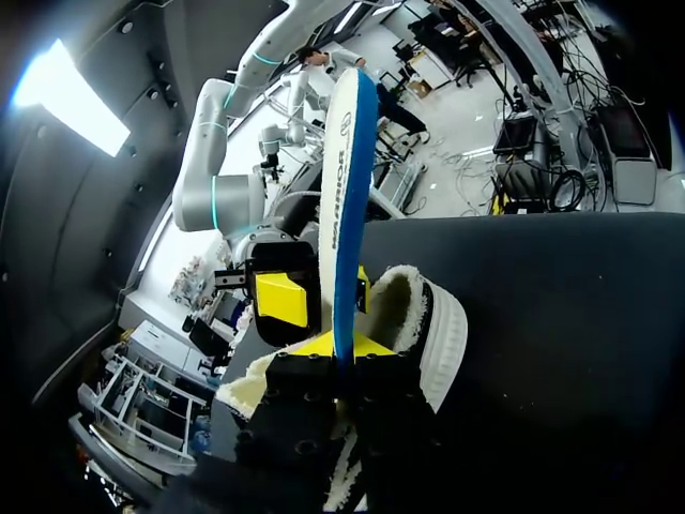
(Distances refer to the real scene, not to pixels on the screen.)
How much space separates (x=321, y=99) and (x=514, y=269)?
171.4 centimetres

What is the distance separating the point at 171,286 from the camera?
12.033 ft

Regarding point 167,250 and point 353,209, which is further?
point 167,250

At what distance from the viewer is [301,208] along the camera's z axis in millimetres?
1217

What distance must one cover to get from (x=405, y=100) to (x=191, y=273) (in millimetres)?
5923

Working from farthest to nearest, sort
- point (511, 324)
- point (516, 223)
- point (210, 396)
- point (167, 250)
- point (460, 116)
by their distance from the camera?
point (167, 250), point (210, 396), point (460, 116), point (516, 223), point (511, 324)

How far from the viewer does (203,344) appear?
2.66 meters

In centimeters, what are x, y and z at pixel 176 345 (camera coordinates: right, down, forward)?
(-306.6, 169.4, 300.9)

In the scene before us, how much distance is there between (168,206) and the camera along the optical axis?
11.137ft

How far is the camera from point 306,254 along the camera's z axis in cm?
22.4

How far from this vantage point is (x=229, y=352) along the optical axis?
137.1 centimetres

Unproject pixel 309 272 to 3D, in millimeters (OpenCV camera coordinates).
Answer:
(-32, 19, 207)

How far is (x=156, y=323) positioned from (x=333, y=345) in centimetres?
479.2

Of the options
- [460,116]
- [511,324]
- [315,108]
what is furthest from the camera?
[460,116]

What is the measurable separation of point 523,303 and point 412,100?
4975 mm

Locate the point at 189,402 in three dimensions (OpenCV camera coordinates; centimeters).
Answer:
(-219.3, 212.5, 210.4)

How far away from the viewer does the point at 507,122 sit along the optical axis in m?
0.72

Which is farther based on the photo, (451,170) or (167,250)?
(167,250)

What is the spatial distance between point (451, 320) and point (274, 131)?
137.7 centimetres

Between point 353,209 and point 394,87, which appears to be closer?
point 353,209

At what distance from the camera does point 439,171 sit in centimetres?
168.1

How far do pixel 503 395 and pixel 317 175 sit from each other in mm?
1266

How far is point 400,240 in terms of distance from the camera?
25.2 cm
